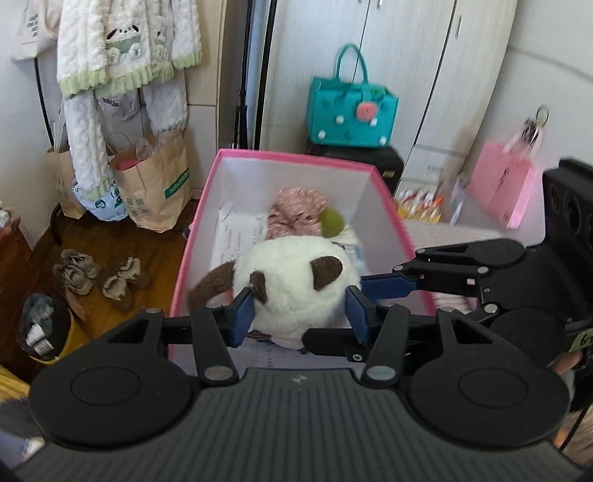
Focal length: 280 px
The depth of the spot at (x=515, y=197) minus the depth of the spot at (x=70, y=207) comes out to -5.6 inches.
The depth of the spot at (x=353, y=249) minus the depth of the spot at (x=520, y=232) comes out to -18.2 inches.
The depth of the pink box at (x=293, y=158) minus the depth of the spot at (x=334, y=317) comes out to 7.6 inches.
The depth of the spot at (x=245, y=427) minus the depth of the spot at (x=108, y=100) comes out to -33.2 inches.
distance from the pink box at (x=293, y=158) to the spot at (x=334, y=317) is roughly 9.4 inches
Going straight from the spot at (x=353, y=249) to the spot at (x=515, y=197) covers 34.2 inches.
